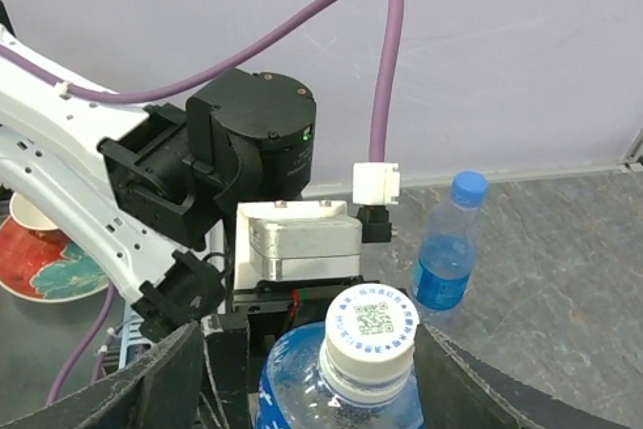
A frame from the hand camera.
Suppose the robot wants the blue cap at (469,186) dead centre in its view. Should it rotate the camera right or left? right
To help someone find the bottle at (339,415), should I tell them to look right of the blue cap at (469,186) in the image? no
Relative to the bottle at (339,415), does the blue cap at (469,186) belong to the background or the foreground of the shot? the background
